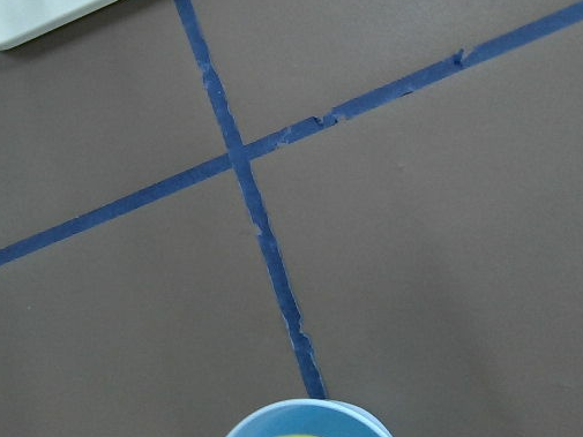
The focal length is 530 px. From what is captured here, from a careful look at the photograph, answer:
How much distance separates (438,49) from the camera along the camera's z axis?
0.293 m

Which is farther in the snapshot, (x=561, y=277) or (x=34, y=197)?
(x=34, y=197)

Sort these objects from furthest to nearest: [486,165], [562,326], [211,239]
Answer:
[211,239] → [486,165] → [562,326]

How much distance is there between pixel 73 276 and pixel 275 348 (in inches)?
5.11

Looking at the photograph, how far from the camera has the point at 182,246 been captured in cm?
30.0

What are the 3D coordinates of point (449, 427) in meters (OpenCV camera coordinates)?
(0.074, 0.099, 0.254)

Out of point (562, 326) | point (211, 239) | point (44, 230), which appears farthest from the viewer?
point (44, 230)

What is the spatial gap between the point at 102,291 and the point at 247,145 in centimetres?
11.9

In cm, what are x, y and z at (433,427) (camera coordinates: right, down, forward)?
(6.7, 9.9, 25.5)

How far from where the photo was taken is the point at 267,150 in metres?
0.302

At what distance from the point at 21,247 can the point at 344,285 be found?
0.655 ft

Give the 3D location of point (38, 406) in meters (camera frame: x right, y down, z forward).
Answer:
(-0.145, 0.108, 0.299)

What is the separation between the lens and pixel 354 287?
27.6 centimetres

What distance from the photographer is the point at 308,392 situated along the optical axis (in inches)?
10.63

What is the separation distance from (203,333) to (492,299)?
0.149 metres

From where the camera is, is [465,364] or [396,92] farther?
[396,92]

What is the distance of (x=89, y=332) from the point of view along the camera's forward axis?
11.86 inches

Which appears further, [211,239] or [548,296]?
[211,239]

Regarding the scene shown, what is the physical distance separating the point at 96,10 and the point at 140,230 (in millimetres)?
154

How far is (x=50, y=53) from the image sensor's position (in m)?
0.348

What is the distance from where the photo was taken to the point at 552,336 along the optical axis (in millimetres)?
253

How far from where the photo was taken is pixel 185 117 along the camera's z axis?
0.317 meters

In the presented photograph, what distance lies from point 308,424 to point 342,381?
7.8 cm
